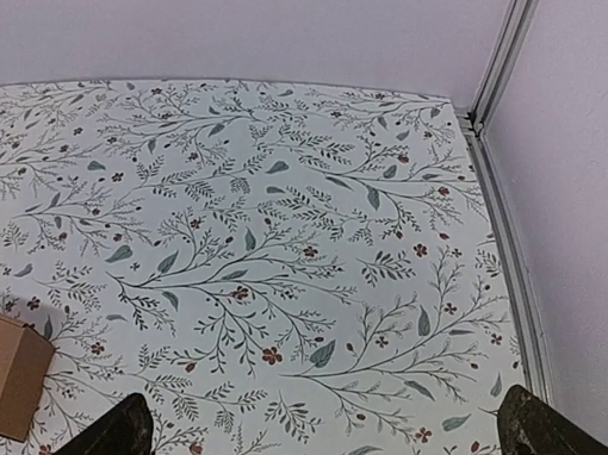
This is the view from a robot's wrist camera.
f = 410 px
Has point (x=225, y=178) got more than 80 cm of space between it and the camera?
no
